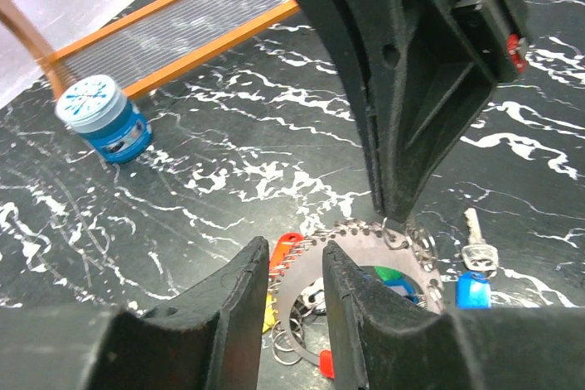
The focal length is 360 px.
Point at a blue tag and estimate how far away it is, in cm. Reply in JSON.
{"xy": [473, 290], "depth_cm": 25.2}
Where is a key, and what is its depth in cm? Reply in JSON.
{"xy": [481, 256], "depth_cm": 26.6}
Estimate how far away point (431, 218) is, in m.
0.292
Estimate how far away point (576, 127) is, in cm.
31.2
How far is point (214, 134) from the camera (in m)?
0.390
